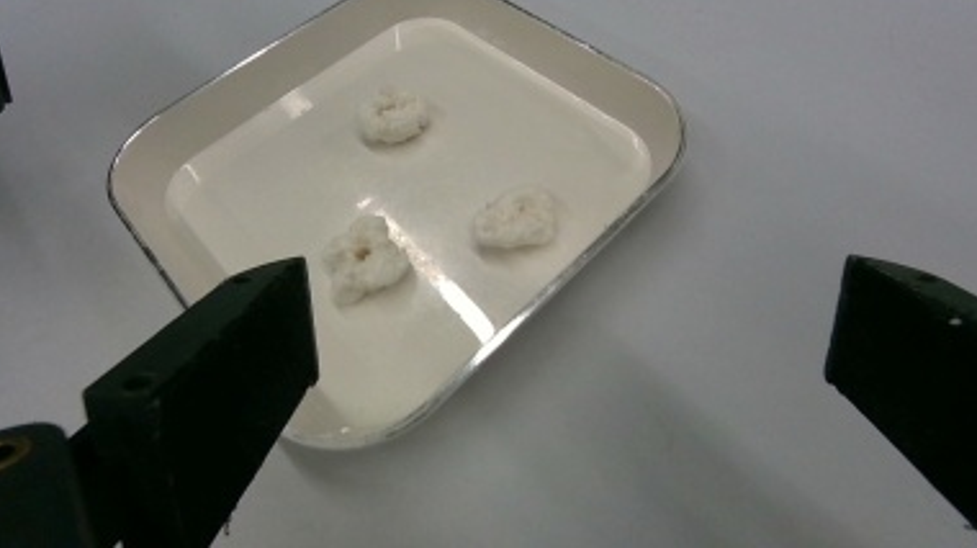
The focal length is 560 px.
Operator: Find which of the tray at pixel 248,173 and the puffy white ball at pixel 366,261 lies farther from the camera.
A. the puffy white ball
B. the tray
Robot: B. the tray
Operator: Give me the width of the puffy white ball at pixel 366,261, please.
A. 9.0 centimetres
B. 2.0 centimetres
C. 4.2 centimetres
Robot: B. 2.0 centimetres
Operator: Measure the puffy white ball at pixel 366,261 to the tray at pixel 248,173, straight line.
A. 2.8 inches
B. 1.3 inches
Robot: A. 2.8 inches
